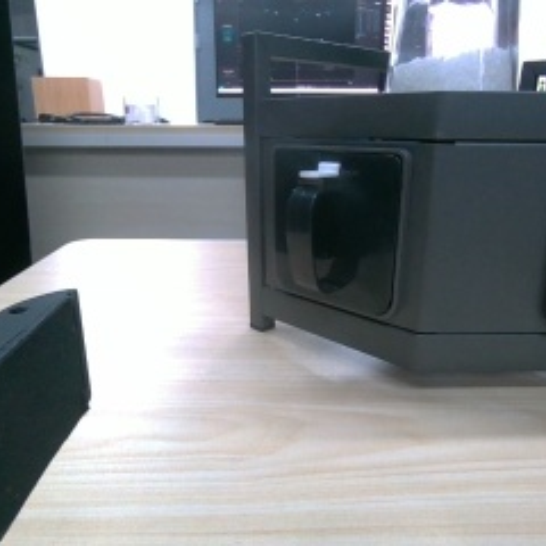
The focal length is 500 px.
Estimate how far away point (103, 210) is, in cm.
167.7
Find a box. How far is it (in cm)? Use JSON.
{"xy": [497, 228], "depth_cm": 25.4}
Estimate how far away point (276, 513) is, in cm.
18.9
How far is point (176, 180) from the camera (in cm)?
164.7
